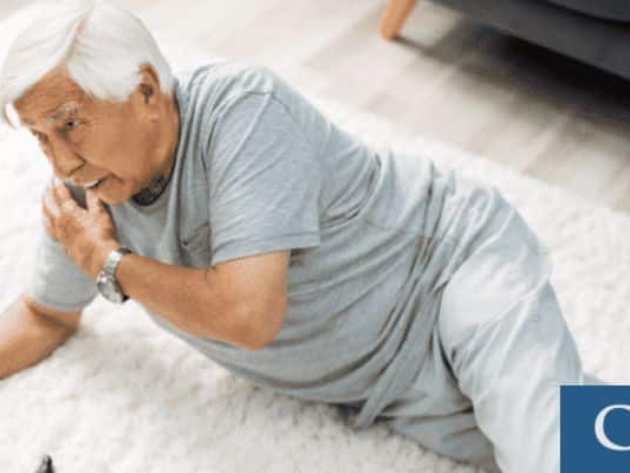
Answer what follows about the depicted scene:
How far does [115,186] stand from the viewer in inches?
41.2

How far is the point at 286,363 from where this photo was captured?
50.6 inches

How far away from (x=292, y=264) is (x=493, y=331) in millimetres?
266

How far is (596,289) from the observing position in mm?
1737

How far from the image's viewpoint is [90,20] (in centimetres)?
93

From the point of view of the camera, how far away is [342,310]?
1217 millimetres

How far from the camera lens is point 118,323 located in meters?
1.54

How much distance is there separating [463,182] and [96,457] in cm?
66

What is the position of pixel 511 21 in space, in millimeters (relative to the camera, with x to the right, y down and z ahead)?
(444, -488, 2153)

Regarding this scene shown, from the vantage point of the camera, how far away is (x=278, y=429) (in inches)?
55.6

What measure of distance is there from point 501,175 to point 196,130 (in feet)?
3.44

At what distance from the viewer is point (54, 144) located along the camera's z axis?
97 cm

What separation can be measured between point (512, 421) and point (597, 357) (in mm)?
494

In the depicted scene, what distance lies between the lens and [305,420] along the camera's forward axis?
1.43 m

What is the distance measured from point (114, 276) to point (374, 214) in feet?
1.10

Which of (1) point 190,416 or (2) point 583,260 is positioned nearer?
(1) point 190,416

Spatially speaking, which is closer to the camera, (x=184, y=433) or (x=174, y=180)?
(x=174, y=180)

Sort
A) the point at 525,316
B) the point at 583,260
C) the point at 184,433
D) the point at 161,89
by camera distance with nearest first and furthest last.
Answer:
the point at 161,89
the point at 525,316
the point at 184,433
the point at 583,260

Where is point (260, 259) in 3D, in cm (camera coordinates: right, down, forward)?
(-6, 3, 101)

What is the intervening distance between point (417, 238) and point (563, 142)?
102cm

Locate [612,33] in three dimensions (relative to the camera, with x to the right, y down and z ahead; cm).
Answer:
(63, -43, 203)

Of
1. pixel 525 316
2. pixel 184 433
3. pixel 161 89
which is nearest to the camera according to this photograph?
pixel 161 89

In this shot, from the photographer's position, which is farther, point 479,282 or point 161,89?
point 479,282
